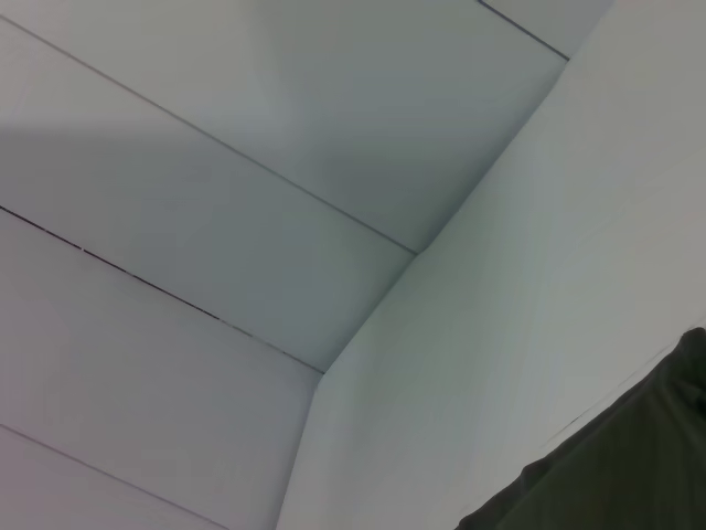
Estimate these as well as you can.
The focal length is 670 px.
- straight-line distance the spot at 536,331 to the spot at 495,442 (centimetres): 11
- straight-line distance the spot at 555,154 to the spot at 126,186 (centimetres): 73
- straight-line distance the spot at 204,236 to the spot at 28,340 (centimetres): 33
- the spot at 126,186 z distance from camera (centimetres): 116
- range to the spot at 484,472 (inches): 22
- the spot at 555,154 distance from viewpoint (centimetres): 80
